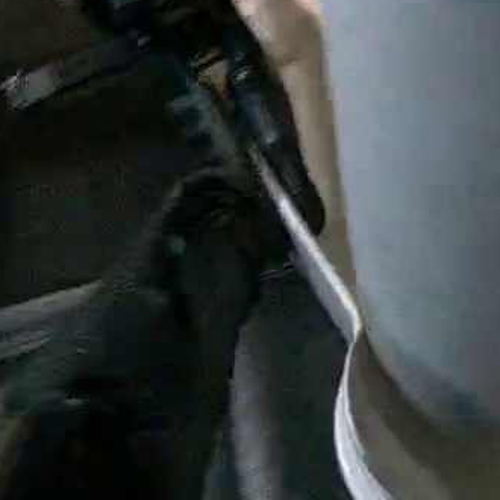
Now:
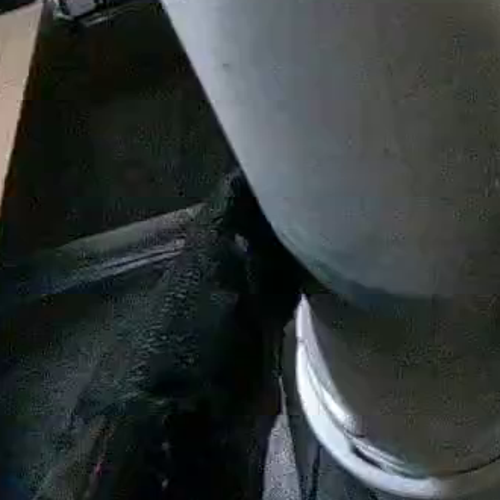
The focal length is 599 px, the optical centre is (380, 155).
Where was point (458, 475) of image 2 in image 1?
out of view
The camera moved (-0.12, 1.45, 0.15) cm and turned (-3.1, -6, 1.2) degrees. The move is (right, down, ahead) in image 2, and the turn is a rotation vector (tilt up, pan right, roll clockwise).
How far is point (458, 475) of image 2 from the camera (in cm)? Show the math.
Match in image 1: out of view, so can't triangulate
Estimated depth ≈ 10.5 cm
